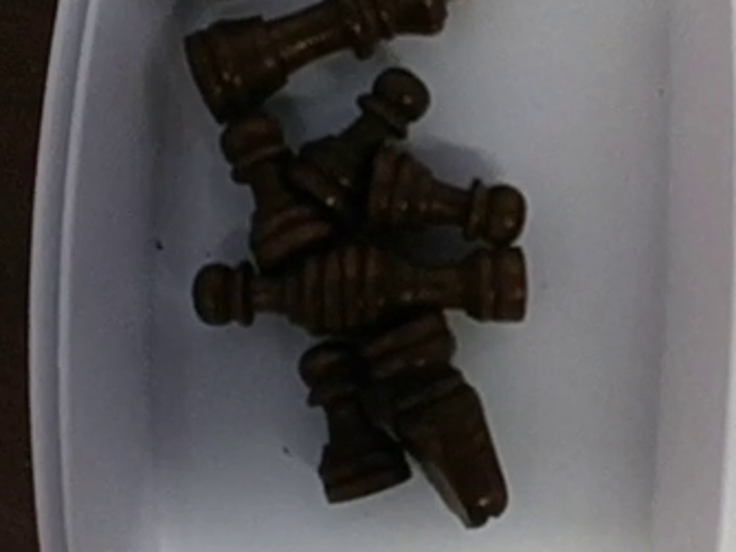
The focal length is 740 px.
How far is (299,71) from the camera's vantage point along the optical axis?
5.47 inches

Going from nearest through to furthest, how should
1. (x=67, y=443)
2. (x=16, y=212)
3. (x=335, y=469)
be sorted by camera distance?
(x=67, y=443), (x=335, y=469), (x=16, y=212)

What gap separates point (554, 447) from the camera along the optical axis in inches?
5.29

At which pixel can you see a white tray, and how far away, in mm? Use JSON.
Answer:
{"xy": [708, 210], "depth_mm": 117}

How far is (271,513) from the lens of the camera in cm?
13.7

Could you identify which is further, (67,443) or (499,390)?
(499,390)

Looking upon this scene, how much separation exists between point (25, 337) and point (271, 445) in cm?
5.7

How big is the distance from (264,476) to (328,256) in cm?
4.5

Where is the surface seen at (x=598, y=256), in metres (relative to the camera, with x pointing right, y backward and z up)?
(0.044, -0.135, 0.004)

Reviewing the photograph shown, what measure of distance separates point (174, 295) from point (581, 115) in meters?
0.085

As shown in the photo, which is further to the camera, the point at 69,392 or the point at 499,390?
the point at 499,390

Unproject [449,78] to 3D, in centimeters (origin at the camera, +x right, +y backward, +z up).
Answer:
(1.5, -13.8, 3.8)

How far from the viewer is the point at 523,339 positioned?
13.6cm

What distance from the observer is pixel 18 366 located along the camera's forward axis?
0.474ft

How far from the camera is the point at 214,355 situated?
139 millimetres

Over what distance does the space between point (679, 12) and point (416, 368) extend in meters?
0.086

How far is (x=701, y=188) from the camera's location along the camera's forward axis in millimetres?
120

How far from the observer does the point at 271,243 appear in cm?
12.5
